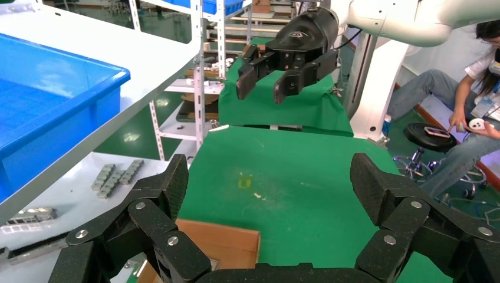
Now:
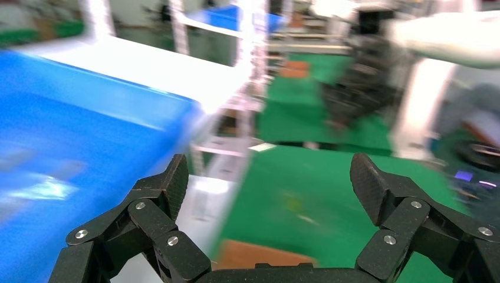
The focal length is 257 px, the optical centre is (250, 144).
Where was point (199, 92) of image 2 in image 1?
[143, 67]
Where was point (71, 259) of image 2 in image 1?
on the gripper
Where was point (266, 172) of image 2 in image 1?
[222, 153]
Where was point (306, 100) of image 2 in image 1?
[265, 82]
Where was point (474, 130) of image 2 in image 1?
[422, 113]
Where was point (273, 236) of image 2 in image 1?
[226, 215]
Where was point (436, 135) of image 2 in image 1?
[387, 118]
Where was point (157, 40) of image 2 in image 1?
[113, 20]
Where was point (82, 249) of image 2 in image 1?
on the gripper
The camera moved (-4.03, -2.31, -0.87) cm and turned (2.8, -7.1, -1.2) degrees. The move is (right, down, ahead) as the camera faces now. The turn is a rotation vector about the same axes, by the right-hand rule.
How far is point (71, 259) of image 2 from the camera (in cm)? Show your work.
Same point in image 1: it moves with the camera, so can't triangulate
Depth ≈ 8.1 cm
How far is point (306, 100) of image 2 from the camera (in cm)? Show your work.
Same point in image 1: (265, 82)
Lens distortion: small
Without the rotation = (265, 82) rotated by (-2.8, 7.1, 1.2) degrees = (298, 95)
Shift in x = 298 - 306 = -8 px, too small to triangulate
Depth ≈ 134.1 cm
